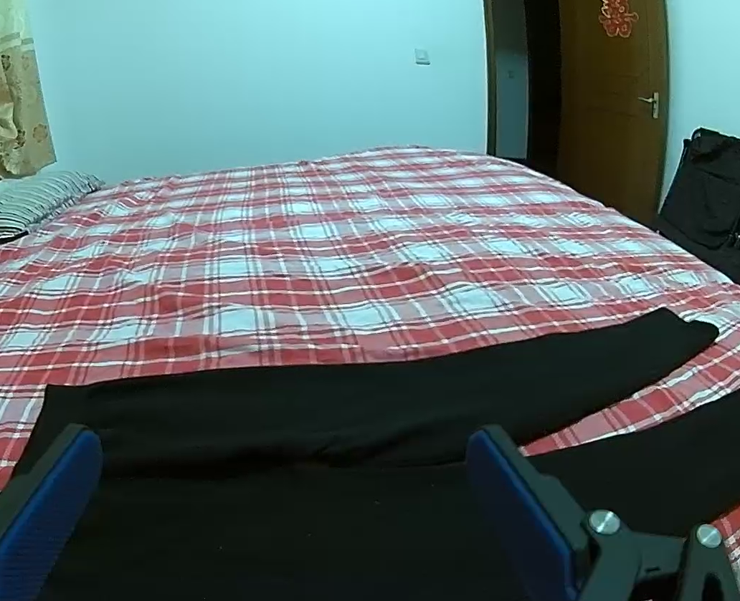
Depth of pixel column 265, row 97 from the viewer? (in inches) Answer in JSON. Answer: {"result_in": 84.8}
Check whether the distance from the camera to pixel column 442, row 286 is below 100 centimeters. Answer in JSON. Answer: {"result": true}
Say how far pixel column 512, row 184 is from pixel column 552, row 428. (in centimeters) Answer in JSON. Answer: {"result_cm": 98.6}
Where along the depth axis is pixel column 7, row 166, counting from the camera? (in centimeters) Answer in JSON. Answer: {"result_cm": 115.1}
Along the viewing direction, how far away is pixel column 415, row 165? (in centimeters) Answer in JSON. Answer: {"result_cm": 147.1}
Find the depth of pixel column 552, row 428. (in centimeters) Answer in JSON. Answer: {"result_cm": 39.5}
